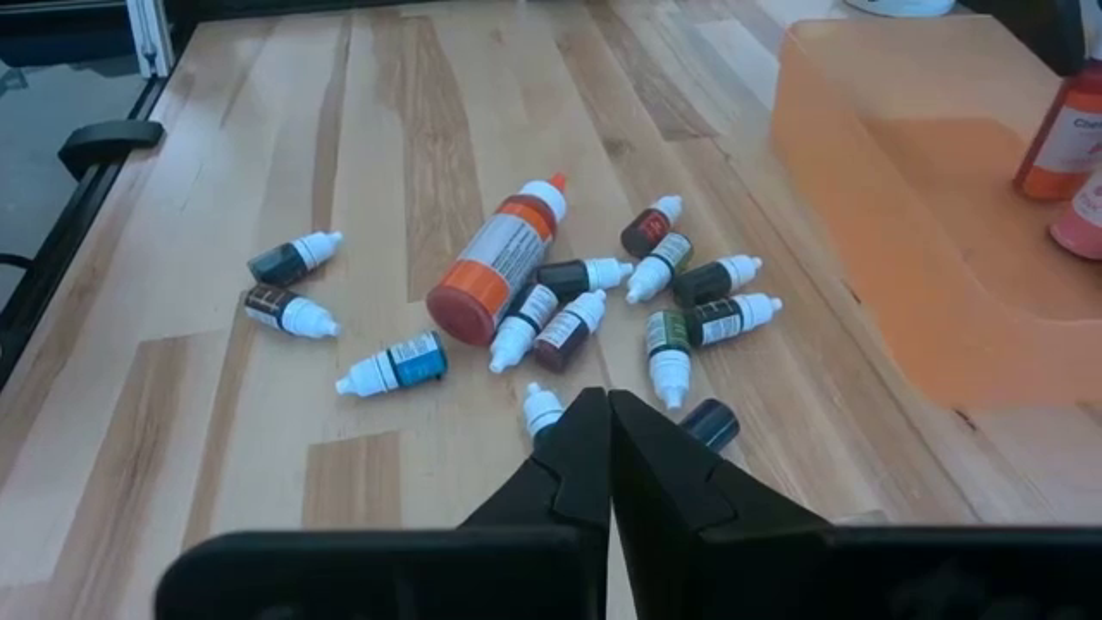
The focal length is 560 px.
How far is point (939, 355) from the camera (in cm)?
23.9
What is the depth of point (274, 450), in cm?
23.4
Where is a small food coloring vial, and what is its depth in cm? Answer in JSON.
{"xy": [281, 309], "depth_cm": 26.3}
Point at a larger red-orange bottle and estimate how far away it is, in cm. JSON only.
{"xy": [488, 276], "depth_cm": 25.6}
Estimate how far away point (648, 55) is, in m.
0.470
